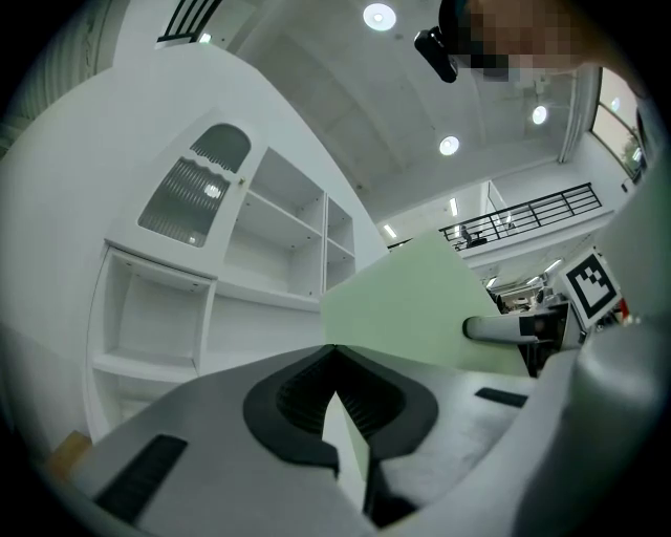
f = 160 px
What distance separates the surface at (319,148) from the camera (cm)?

152.3

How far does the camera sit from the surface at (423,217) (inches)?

219.8

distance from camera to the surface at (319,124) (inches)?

137.4

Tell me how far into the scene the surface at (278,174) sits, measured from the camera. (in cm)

73.3

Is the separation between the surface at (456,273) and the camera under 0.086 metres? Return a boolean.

false

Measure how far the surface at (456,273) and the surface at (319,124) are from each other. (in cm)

523.6

